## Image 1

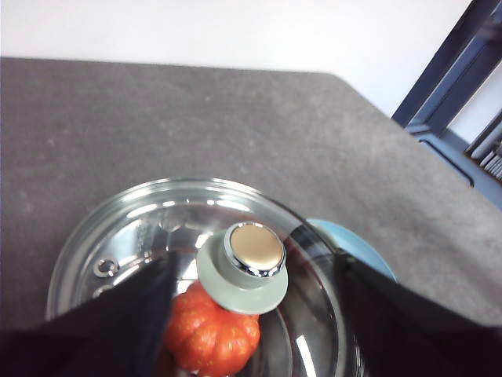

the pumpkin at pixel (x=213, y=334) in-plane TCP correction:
3 cm left; 13 cm down
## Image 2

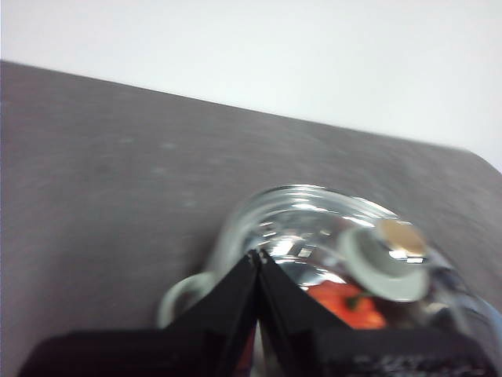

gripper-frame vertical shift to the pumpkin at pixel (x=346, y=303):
13 cm down
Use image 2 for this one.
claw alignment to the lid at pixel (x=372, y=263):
8 cm right; 7 cm down
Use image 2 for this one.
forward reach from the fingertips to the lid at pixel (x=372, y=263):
10 cm
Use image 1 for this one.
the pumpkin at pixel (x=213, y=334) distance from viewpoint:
28 cm
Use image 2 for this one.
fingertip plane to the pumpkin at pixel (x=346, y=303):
14 cm
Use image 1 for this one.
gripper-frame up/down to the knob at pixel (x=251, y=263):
5 cm down
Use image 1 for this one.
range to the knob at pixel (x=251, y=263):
23 cm
